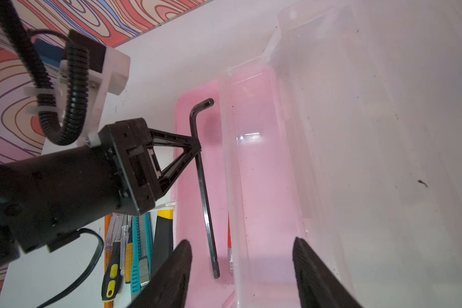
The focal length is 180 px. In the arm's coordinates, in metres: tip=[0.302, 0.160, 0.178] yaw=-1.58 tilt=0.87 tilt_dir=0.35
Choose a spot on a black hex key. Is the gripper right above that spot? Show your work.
Black hex key: pixel (204, 204)
Going straight down, the gripper lands at: (285, 226)
Offset right in the picture ~ -0.093 m
Offset up in the picture ~ 0.028 m
Picture right, in the arm's axes = (cos(yaw), sin(yaw)) = (cos(-1.58), sin(-1.58)) = (-0.009, -1.000)
Picture up, in the arm's axes = (-sin(yaw), cos(yaw)) = (1.000, -0.009)
Move = offset right * picture right + offset up * picture up = -0.093 * (-0.009, -1.000) + 0.028 * (1.000, -0.009) = (0.029, 0.093) m
Target = tip + move = (0.302, 0.160) + (0.029, 0.093) = (0.331, 0.253) m
Distance to move = sqrt(0.029**2 + 0.093**2) = 0.097 m
Lined up (within 0.02 m)? 0.097 >= 0.02, so no
